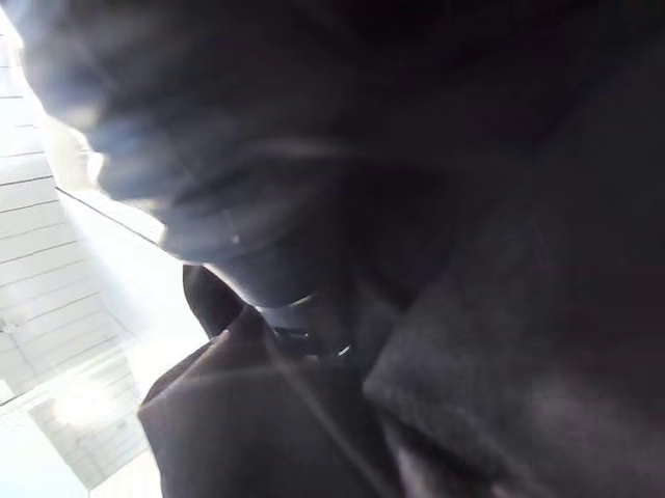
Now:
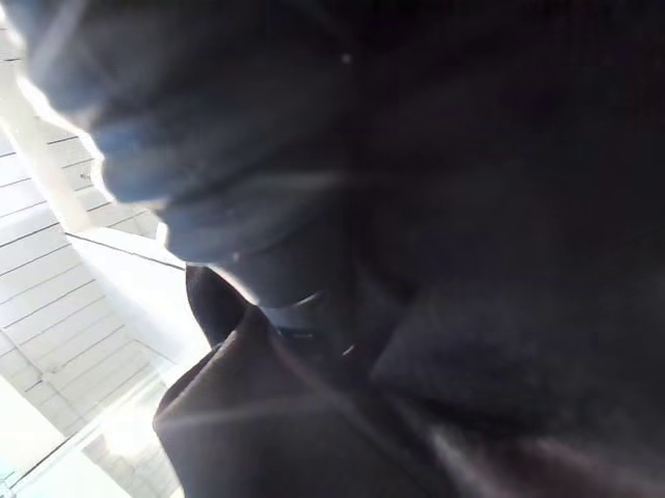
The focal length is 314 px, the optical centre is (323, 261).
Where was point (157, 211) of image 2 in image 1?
on the gripper
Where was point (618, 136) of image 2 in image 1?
out of view
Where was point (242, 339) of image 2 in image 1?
on the gripper
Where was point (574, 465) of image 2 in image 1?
out of view
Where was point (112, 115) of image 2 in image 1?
on the gripper
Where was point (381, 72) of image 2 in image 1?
on the gripper
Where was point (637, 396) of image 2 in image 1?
out of view
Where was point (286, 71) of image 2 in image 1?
on the gripper
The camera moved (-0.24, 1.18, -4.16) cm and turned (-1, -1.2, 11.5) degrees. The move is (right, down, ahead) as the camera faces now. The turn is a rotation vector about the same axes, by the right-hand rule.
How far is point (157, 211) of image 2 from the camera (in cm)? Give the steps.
Same point in image 1: it moves with the camera, so can't triangulate
Depth ≈ 6.0 cm
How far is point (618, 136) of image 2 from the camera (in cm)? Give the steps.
Same point in image 1: out of view, so can't triangulate
Depth ≈ 5.4 cm
